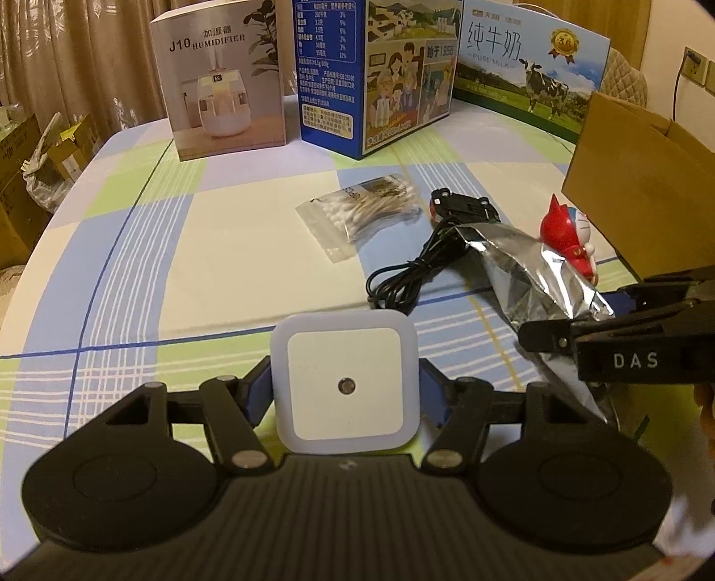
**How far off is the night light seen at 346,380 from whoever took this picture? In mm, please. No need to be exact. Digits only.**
134

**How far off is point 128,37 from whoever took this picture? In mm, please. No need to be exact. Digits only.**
832

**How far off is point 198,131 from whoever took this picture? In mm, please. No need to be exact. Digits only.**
326

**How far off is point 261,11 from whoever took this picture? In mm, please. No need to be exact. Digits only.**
239

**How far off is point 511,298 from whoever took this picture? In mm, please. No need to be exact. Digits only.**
185

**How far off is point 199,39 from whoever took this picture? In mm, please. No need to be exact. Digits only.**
246

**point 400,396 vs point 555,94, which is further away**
point 555,94

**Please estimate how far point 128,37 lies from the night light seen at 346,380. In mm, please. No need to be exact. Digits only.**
1518

